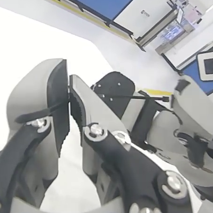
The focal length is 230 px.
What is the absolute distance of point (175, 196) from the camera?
79mm

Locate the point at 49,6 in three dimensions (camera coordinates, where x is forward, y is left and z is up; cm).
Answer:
(227.8, 63.1, 113.7)

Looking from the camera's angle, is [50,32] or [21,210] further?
[50,32]

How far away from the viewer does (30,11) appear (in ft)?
6.21

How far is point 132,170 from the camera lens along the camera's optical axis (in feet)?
0.27

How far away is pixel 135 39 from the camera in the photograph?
13.390 feet

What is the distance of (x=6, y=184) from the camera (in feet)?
0.23

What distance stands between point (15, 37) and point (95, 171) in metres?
0.41

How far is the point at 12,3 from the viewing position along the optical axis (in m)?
1.74

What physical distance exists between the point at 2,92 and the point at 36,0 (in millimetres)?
2192

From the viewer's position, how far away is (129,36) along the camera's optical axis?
3.96m

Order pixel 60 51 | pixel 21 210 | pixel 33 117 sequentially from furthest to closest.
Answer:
pixel 60 51, pixel 33 117, pixel 21 210

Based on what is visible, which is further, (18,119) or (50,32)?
(50,32)

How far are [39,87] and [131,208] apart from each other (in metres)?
0.06

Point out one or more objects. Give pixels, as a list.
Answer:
- thin black zip tie [143, 97]

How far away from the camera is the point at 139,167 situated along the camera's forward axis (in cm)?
8.4

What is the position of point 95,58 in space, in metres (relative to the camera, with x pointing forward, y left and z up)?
(0.723, 0.036, 0.160)
